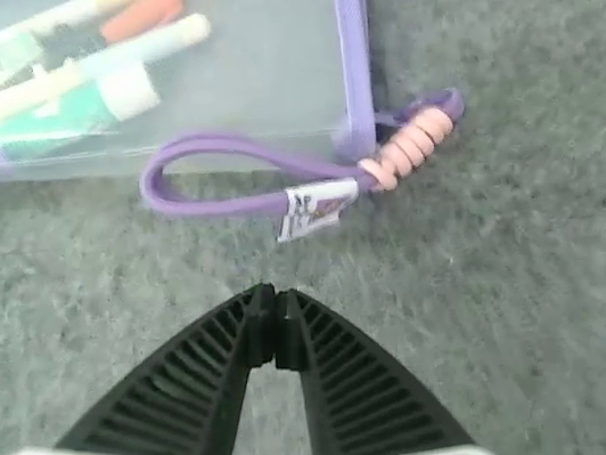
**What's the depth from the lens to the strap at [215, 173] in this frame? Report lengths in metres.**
About 0.232 metres.

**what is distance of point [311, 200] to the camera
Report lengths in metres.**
About 0.184 metres.

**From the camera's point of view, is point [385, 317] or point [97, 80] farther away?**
Point [97, 80].

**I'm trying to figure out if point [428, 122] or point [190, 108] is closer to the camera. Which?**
Point [428, 122].

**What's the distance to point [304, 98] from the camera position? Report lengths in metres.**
About 0.234 metres.

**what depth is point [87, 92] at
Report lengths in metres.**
About 0.247 metres.

